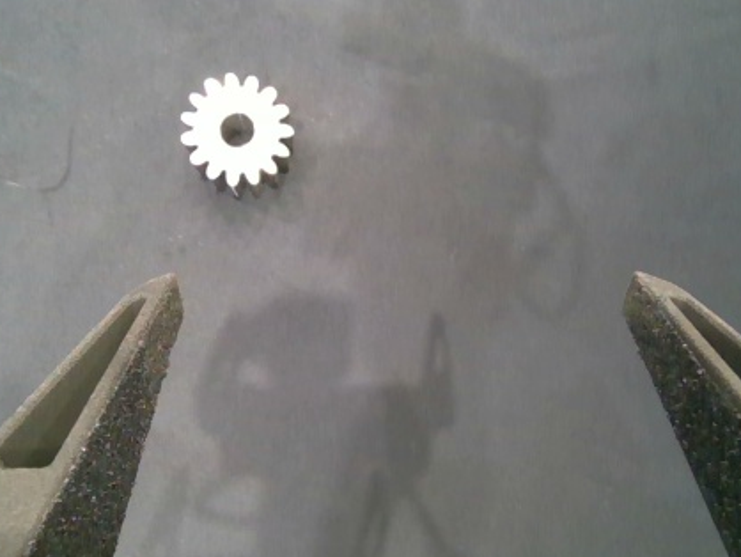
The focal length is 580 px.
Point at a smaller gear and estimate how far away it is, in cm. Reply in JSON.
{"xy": [238, 137], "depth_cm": 27.9}
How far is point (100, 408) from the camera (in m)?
0.087
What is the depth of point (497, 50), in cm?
29.5
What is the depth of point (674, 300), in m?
0.109
